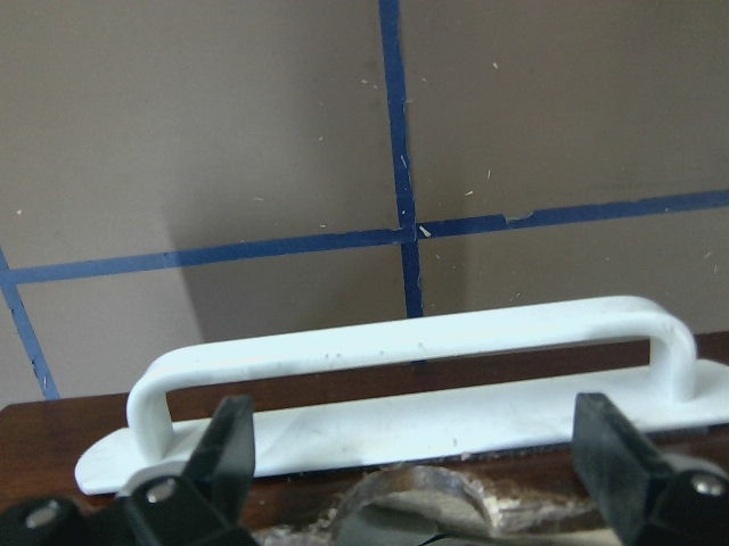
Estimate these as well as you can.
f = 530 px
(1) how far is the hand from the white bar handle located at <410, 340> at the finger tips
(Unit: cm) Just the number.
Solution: 1.8
